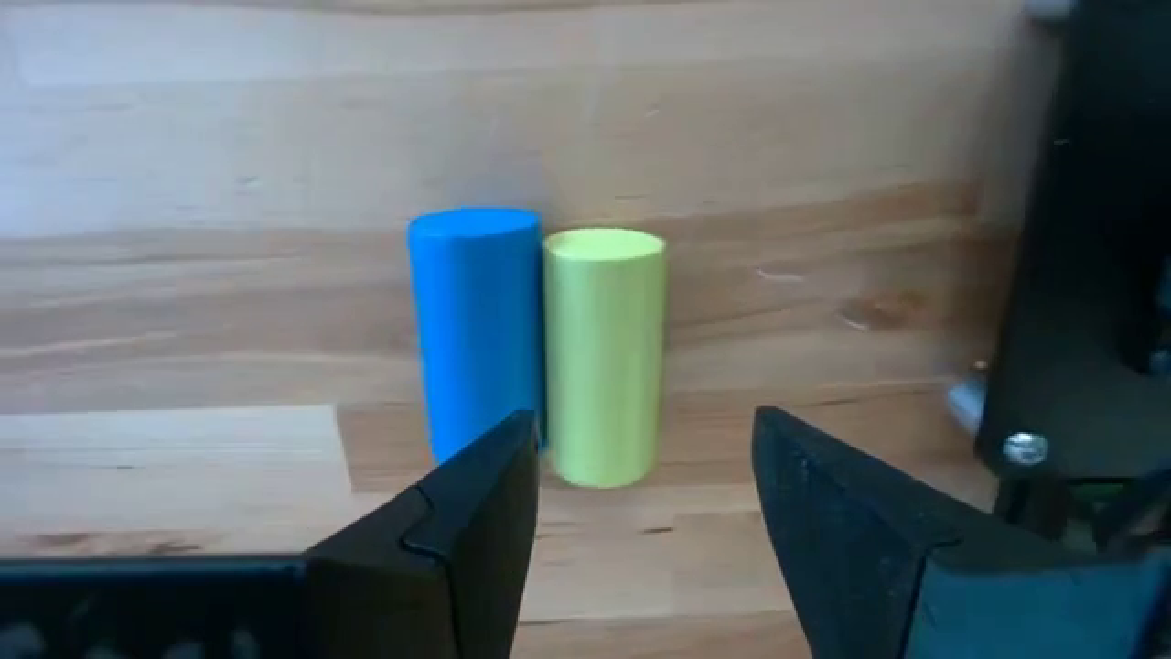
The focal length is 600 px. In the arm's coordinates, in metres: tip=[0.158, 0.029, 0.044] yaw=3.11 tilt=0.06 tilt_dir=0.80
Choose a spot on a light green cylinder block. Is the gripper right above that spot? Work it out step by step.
Light green cylinder block: at (604, 262)
Spot straight below the gripper: (647, 352)
Offset right in the image ≈ -0.010 m
Offset up in the image ≈ 0.023 m
Image right, in the arm's axes = (cos(yaw), sin(yaw)) = (cos(3.11), sin(3.11)) = (-1.000, 0.032)
Image up, in the arm's axes = (-sin(yaw), cos(yaw)) = (-0.032, -1.000)
Move = offset right · image right + offset up · image up = -0.010 · (-1.000, 0.032) + 0.023 · (-0.032, -1.000) = (0.009, -0.023) m
Goal = tip + move = (0.158, 0.029) + (0.009, -0.023) = (0.167, 0.006) m
Length of the move = √(0.009² + (-0.023)²) = 0.025 m
Lined up (within 0.02 m)? 0.025 ≥ 0.02, so no
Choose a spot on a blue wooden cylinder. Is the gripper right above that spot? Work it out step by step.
Blue wooden cylinder: at (472, 246)
Spot straight below the gripper: (647, 352)
Offset right in the image ≈ -0.039 m
Offset up in the image ≈ 0.027 m
Image right, in the arm's axes = (cos(yaw), sin(yaw)) = (cos(3.11), sin(3.11)) = (-1.000, 0.032)
Image up, in the arm's axes = (-sin(yaw), cos(yaw)) = (-0.032, -1.000)
Move = offset right · image right + offset up · image up = -0.039 · (-1.000, 0.032) + 0.027 · (-0.032, -1.000) = (0.038, -0.028) m
Goal = tip + move = (0.158, 0.029) + (0.038, -0.028) = (0.196, 0.001) m
Length of the move = √(0.038² + (-0.028)²) = 0.047 m
Lined up (within 0.02 m)? 0.047 ≥ 0.02, so no
